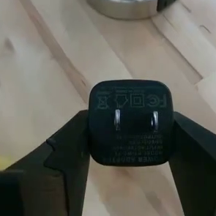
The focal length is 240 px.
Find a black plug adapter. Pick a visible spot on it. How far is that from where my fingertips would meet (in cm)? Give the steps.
Where the fingertips would meet: pixel (133, 124), depth ≈ 10.9 cm
Black plug adapter: pixel (129, 123), depth ≈ 8.8 cm
Forward = object depth - fingertip depth = 8.8 - 10.9 = -2.1 cm
Right of the fingertips ≈ -0.3 cm
Down from the fingertips ≈ -0.4 cm
Distance = √(forward² + right² + down²) = √((-2.1)² + (-0.3)² + (-0.4)²) = 2.2 cm
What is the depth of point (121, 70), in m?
0.246
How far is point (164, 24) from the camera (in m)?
0.258
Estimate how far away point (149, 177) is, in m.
0.213
